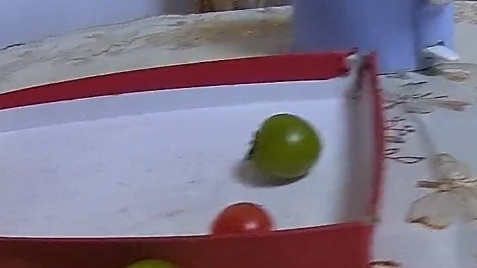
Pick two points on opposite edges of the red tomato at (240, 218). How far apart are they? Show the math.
Physical span ≈ 2.2 cm
Opposite edges: (216, 218), (270, 218)
Span in the image = 270 - 216 = 54 px
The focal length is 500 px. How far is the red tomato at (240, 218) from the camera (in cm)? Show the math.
Distance from the camera = focal length · physical span / span in the image = 500 · 2.2 / 54 = 20.4 cm
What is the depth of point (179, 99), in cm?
34.1
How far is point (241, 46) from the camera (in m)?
0.483
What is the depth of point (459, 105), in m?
0.330
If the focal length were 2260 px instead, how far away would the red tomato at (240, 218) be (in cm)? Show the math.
Distance from the camera = focal length · physical span / span in the image = 2260 · 2.2 / 54 = 92.1 cm
